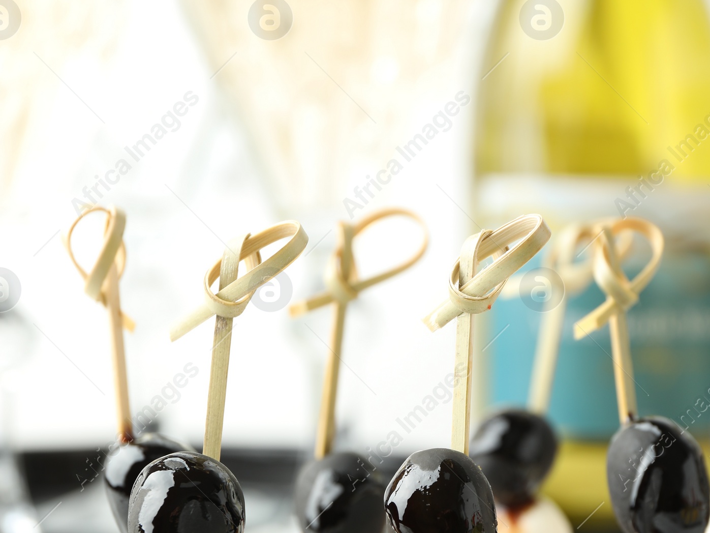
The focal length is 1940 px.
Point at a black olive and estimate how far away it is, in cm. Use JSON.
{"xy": [441, 522], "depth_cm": 28.2}
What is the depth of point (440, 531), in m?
0.283
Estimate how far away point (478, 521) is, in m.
0.285
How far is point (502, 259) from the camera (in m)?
0.289
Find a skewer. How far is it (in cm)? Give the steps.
Position in the image: (339, 299)
Endpoints: (315, 455), (378, 211)
Size in the image = √((378 - 315)² + (455 - 211)²) = 252 px
True size ≈ 4.6 cm
Depth = focal length × true size / size in the image = 1940 × 4.6 / 252 = 35.4 cm
